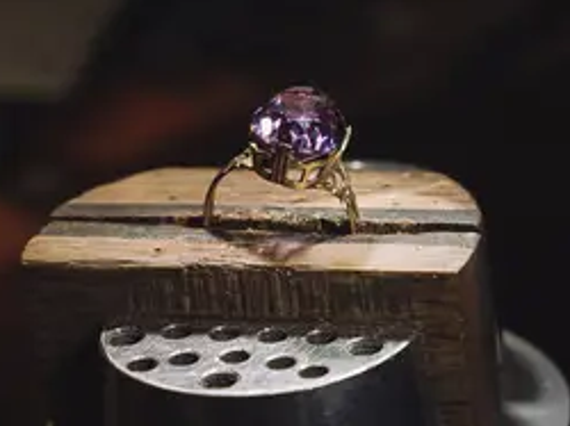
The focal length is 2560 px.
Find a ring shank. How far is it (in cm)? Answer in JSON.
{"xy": [320, 181], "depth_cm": 33.7}
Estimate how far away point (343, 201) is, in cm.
33.5
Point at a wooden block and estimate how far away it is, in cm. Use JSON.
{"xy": [283, 274], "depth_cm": 32.2}
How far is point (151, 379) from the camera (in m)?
0.31
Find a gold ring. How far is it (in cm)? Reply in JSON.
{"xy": [295, 149], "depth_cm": 33.2}
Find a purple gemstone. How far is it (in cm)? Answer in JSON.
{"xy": [299, 124], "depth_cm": 33.2}
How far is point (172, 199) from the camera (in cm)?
34.2
